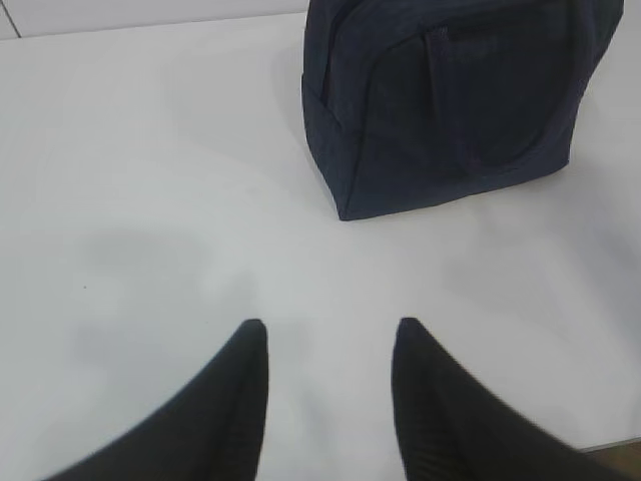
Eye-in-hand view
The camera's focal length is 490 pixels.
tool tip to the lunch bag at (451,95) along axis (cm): 25.6
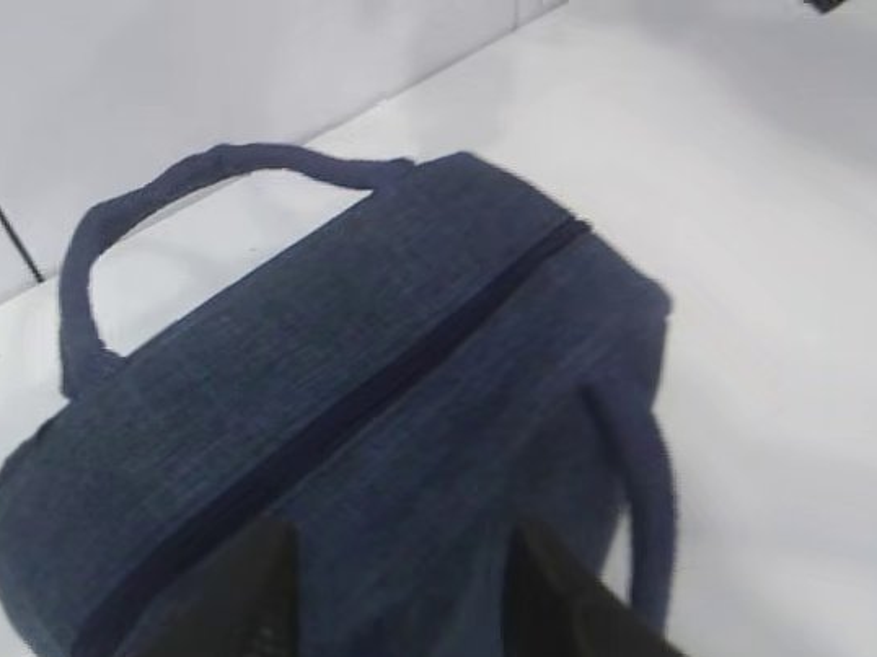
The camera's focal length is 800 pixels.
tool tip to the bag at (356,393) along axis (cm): 8.2
